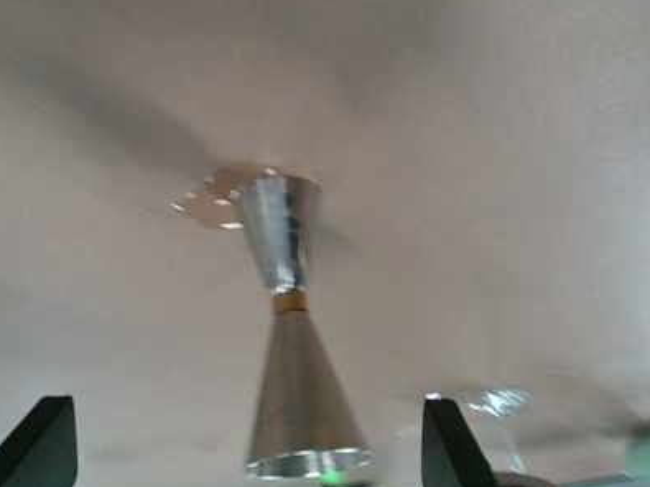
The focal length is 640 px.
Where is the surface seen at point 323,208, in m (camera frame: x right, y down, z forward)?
(-0.001, -0.017, 0.302)

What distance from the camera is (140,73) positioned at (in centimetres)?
20.6

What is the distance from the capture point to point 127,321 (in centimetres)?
39.3

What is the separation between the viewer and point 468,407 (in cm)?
74.2

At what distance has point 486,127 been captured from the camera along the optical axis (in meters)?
0.262

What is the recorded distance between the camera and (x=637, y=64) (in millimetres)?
239

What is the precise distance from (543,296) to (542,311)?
0.093 feet

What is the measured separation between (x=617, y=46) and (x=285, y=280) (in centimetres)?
15.5

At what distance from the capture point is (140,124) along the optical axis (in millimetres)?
229

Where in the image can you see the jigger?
(287,324)

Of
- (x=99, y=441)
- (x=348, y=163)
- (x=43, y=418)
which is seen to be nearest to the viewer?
(x=43, y=418)

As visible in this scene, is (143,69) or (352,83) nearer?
(143,69)

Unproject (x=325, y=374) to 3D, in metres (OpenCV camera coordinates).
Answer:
(0.000, 0.049, 0.243)

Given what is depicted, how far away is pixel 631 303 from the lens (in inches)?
19.09

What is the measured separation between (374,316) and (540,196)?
15.9 centimetres

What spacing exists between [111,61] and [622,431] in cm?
107.7

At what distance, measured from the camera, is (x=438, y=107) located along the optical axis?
0.808ft

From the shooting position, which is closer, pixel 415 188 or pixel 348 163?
pixel 348 163
